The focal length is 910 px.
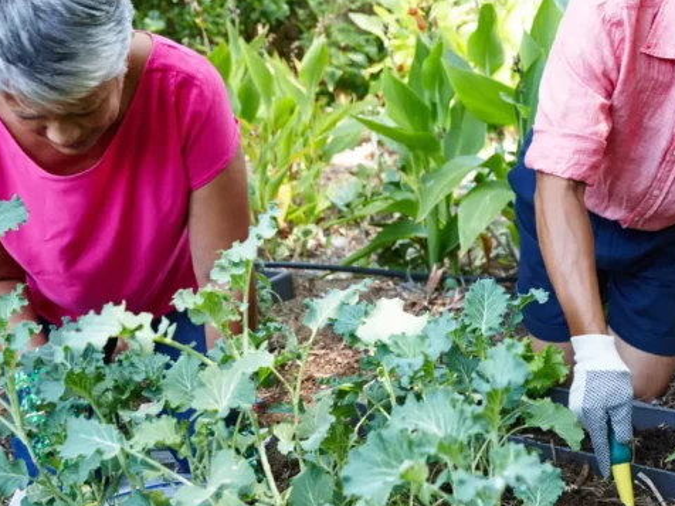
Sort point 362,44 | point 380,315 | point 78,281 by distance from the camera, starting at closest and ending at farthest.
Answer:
1. point 380,315
2. point 78,281
3. point 362,44

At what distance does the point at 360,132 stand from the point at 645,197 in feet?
4.03

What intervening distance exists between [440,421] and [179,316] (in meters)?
1.24

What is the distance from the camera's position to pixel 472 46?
2479mm

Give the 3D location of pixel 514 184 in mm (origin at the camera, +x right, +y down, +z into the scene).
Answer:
(414, -160, 2115)

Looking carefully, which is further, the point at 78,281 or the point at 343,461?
the point at 78,281

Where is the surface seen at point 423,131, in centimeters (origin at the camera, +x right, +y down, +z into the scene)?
(24, -34, 250)

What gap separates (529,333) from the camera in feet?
7.65

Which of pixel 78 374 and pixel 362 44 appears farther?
pixel 362 44

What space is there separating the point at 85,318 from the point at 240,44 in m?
2.20

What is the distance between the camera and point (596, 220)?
2032mm

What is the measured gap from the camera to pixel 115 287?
1.90 meters

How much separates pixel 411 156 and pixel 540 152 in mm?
974

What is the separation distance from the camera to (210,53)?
3.28 m

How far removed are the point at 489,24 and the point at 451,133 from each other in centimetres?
31

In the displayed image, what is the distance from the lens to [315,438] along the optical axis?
108 centimetres

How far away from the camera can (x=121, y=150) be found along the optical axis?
173 cm

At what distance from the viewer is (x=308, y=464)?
4.00 ft

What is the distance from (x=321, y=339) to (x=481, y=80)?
79 centimetres

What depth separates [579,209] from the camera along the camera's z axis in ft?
5.30

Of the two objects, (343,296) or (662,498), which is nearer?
(343,296)

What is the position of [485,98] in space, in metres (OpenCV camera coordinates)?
(0.36, -0.38, 2.21)

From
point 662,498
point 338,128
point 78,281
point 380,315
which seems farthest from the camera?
point 338,128
